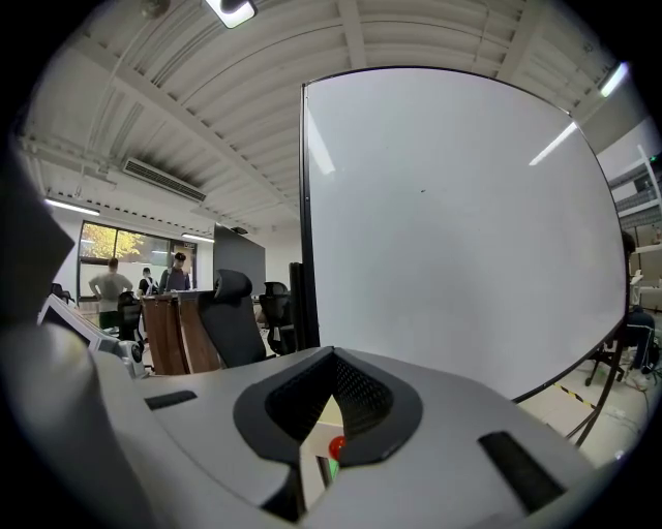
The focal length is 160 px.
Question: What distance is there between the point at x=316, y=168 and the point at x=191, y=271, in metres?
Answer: 4.053 metres

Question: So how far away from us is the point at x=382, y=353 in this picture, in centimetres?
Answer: 22.3 centimetres

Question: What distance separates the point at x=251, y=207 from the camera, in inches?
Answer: 104.9 inches

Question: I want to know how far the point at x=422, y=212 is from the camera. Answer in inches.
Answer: 8.9 inches

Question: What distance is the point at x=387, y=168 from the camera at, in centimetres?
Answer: 24.3 centimetres

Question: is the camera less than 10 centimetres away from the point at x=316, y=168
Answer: no

